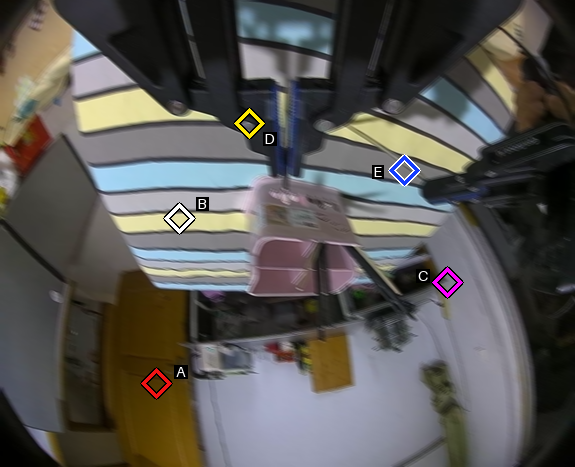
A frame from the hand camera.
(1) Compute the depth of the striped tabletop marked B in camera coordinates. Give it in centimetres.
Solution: 33.4 cm
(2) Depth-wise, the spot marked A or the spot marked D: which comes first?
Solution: The spot marked D
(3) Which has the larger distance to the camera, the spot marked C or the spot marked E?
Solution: The spot marked C
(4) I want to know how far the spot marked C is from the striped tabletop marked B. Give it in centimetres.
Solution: 156.8 cm
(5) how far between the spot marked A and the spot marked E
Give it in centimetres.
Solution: 183.7 cm
